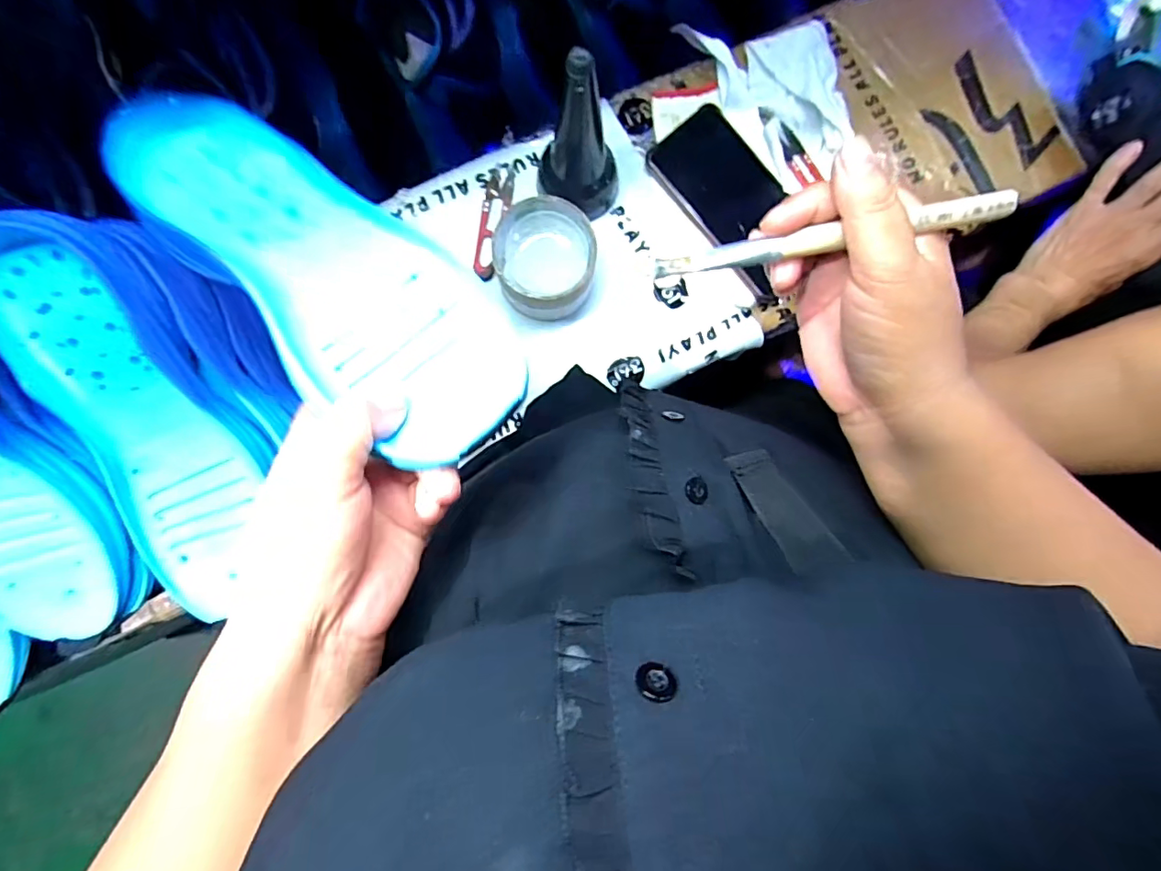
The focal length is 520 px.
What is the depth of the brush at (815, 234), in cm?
23.1
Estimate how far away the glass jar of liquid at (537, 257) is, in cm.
43.0
